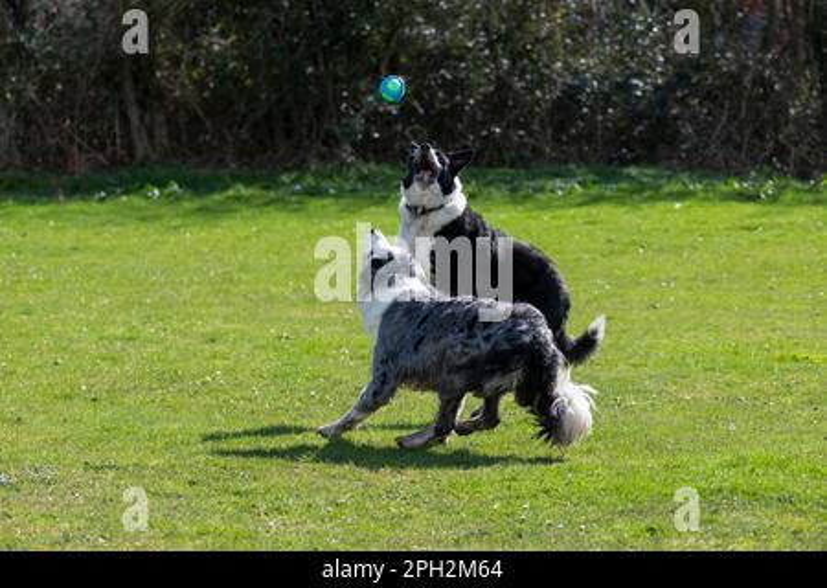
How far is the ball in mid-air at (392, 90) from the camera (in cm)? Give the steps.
Endpoints: (392, 74), (392, 103)
Actual size ~ 26.3 cm
Apparent size = 103 - 74 = 29 px
Focal length ~ 1660 px
Distance from the camera = focal length * actual size / apparent size = 1660 * 26.3 / 29 = 1505.4 cm
